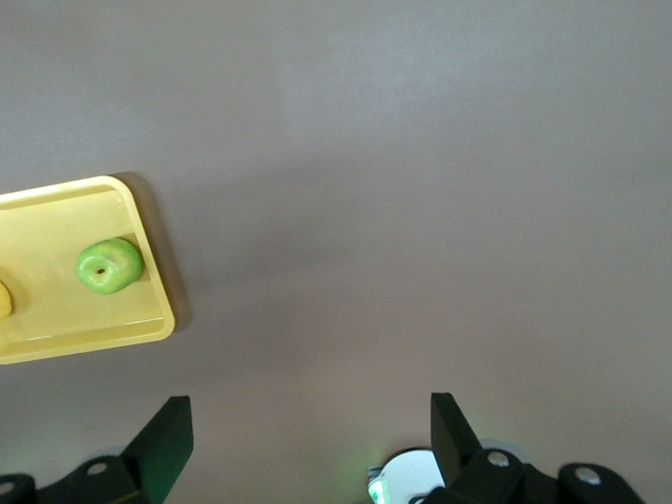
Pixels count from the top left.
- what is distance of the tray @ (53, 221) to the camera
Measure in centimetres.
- Looks like 61.5 cm.
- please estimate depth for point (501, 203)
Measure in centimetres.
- About 59.3 cm.
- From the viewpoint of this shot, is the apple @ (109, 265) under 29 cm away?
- No
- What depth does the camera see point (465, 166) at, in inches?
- Maybe 22.7 in.
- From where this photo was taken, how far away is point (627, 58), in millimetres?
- 526 mm or so.
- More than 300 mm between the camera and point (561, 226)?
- Yes
